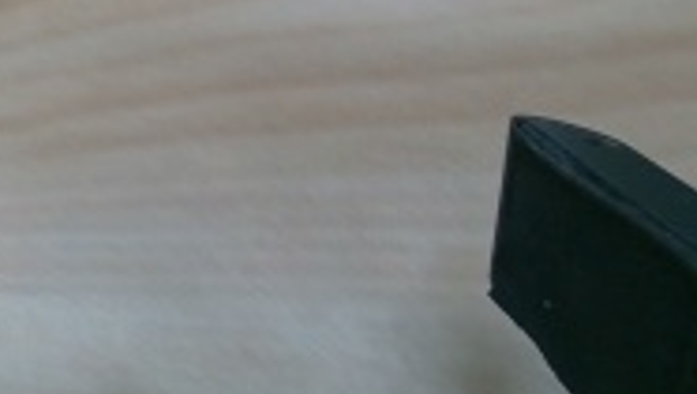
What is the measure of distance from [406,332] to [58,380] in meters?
0.054

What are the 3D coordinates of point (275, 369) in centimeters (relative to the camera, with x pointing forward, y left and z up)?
(12.5, 1.1, -2.6)

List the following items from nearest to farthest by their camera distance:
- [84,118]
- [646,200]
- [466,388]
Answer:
[646,200], [466,388], [84,118]

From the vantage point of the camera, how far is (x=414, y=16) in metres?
0.156

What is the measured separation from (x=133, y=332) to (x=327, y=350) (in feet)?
0.100

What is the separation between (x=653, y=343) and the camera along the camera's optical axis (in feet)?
0.264

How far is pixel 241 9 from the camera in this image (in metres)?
0.157

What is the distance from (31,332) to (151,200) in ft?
0.097

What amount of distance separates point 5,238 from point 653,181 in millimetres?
100

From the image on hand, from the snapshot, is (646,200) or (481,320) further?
(481,320)

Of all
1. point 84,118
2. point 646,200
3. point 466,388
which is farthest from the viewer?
point 84,118

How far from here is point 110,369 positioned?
124mm

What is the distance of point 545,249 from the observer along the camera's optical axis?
0.096 metres

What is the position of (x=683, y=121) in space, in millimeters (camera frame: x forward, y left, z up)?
(146, -53, 13)

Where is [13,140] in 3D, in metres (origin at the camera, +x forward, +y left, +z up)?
(0.143, 0.062, 0.010)

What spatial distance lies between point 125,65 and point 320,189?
0.046 m

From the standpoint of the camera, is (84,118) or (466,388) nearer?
(466,388)

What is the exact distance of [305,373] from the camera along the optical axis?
0.125 meters

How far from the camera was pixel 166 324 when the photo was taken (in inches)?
5.04

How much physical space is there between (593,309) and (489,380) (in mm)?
41

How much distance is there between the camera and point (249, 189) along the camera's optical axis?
139mm

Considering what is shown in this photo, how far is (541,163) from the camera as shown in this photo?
0.310 feet
